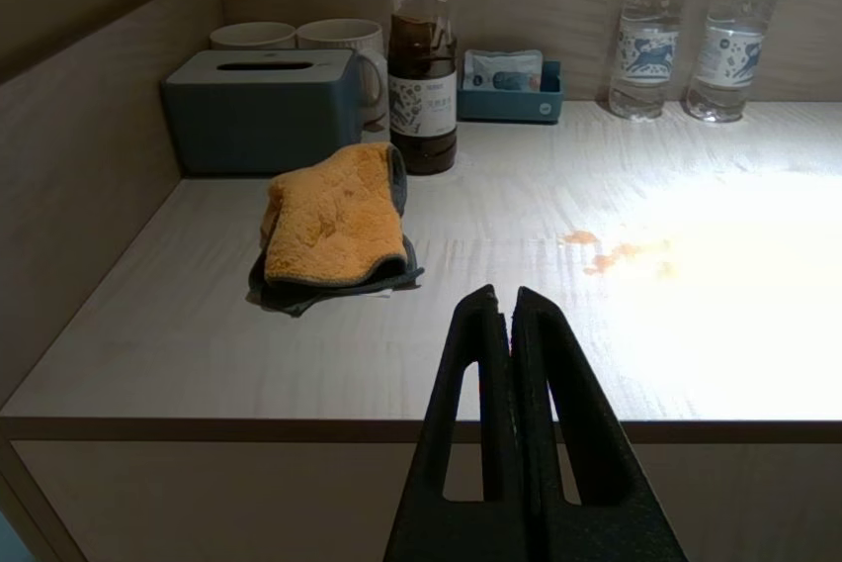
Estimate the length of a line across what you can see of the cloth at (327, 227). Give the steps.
Actual size ≈ 9.8 cm
Endpoints: (311, 167), (345, 293)
Size in the image = √((345 - 311)² + (293 - 167)²) = 131 px
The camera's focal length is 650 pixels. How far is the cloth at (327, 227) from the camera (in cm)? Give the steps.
Depth = focal length · actual size / size in the image = 650 · 9.8 / 131 = 48.6 cm
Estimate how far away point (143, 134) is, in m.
0.536
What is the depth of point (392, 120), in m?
0.592
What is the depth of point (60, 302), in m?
0.429
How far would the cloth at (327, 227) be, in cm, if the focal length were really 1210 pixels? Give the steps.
Depth = focal length · actual size / size in the image = 1210 · 9.8 / 131 = 90.5 cm
